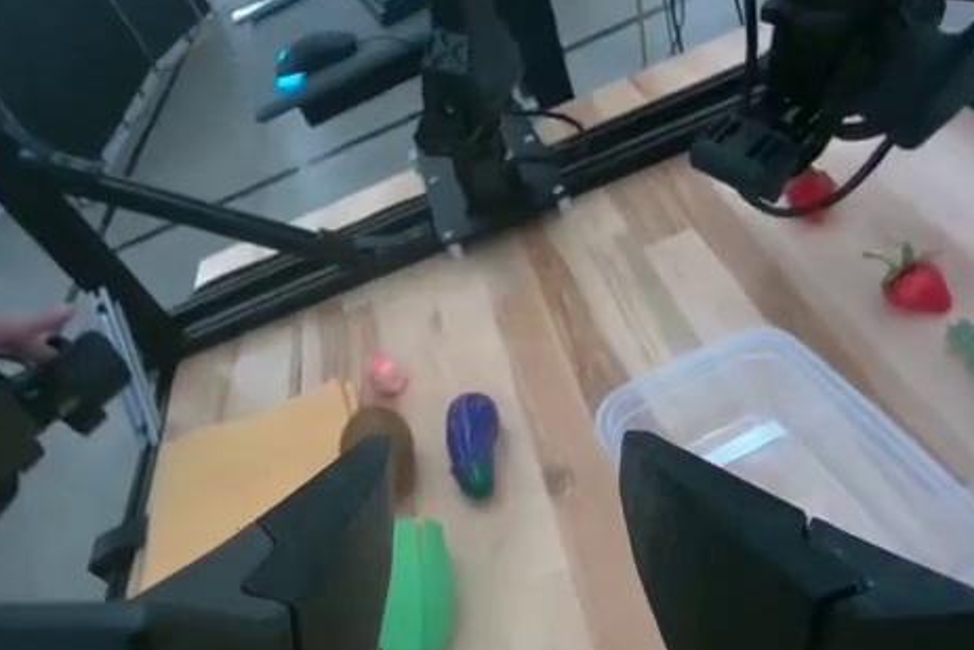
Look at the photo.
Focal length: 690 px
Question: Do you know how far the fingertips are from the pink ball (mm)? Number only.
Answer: 426

